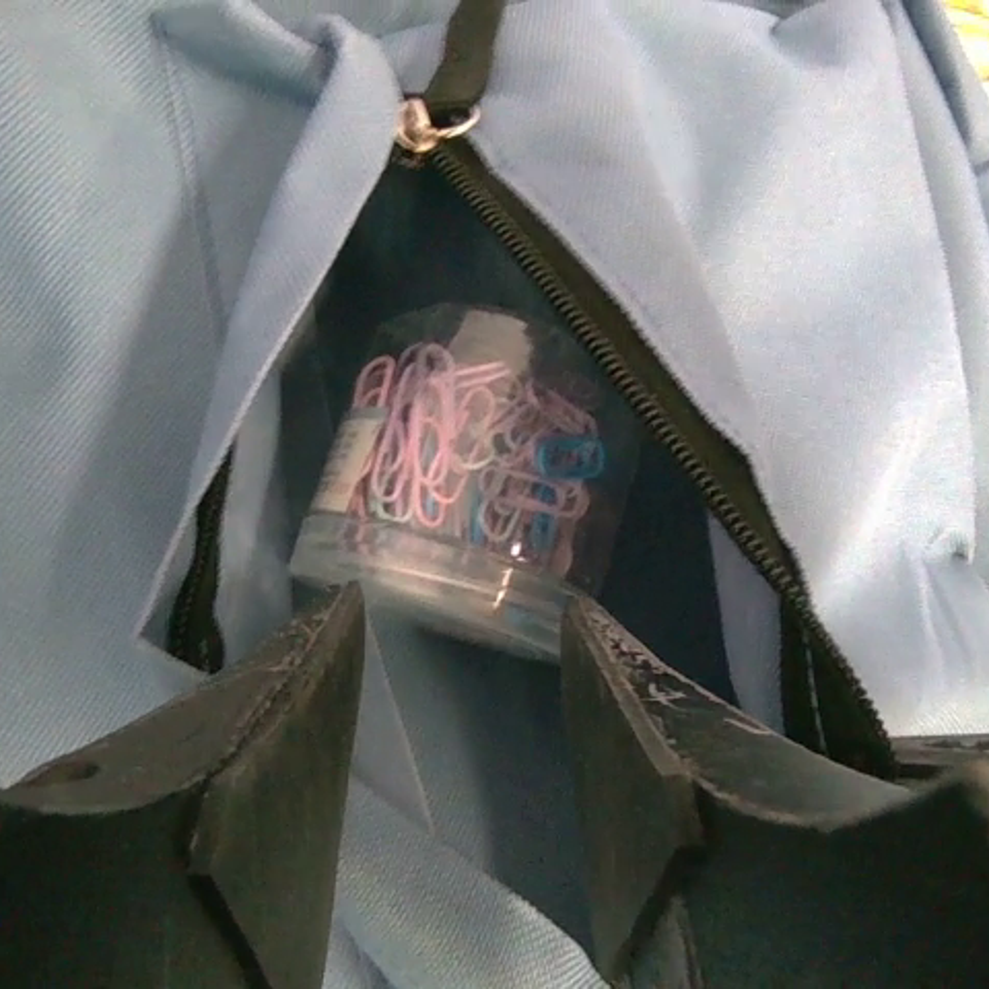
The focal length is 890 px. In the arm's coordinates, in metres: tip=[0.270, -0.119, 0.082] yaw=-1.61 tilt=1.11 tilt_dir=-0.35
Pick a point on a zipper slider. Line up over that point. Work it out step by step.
Zipper slider: pixel (423, 134)
Spot straight below the gripper: (443, 616)
Gap right in the image ≈ -0.007 m
Gap up in the image ≈ 0.084 m
Image right, in the arm's axes = (cos(yaw), sin(yaw)) = (cos(-1.61), sin(-1.61)) = (-0.039, -0.999)
Image up, in the arm's axes = (-sin(yaw), cos(yaw)) = (0.999, -0.039)
Move = gap right × image right + gap up × image up = -0.007 × (-0.039, -0.999) + 0.084 × (0.999, -0.039) = (0.084, 0.004) m
Goal = tip + move = (0.270, -0.119) + (0.084, 0.004) = (0.354, -0.115) m
Length of the move = √(0.084² + 0.004²) = 0.084 m
Already lined up (within 0.02 m)? 0.084 ≥ 0.02, so no
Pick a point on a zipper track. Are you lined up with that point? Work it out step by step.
Zipper track: pixel (466, 176)
Spot straight below the gripper: (443, 616)
Gap right in the image ≈ -0.002 m
Gap up in the image ≈ 0.076 m
Image right, in the arm's axes = (cos(yaw), sin(yaw)) = (cos(-1.61), sin(-1.61)) = (-0.039, -0.999)
Image up, in the arm's axes = (-sin(yaw), cos(yaw)) = (0.999, -0.039)
Move = gap right × image right + gap up × image up = -0.002 × (-0.039, -0.999) + 0.076 × (0.999, -0.039) = (0.076, -0.001) m
Goal = tip + move = (0.270, -0.119) + (0.076, -0.001) = (0.346, -0.120) m
Length of the move = √(0.076² + (-0.001)²) = 0.076 m
Lined up (within 0.02 m)? 0.076 ≥ 0.02, so no
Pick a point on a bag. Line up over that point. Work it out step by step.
Bag: pixel (11, 246)
Spot straight below the gripper: (443, 616)
Gap right in the image ≈ -0.069 m
Gap up in the image ≈ 0.064 m
Image right, in the arm's axes = (cos(yaw), sin(yaw)) = (cos(-1.61), sin(-1.61)) = (-0.039, -0.999)
Image up, in the arm's axes = (-sin(yaw), cos(yaw)) = (0.999, -0.039)
Move = gap right × image right + gap up × image up = -0.069 × (-0.039, -0.999) + 0.064 × (0.999, -0.039) = (0.067, 0.066) m
Goal = tip + move = (0.270, -0.119) + (0.067, 0.066) = (0.337, -0.053) m
Length of the move = √(0.067² + 0.066²) = 0.094 m
Already lined up (within 0.02 m)? 0.094 ≥ 0.02, so no
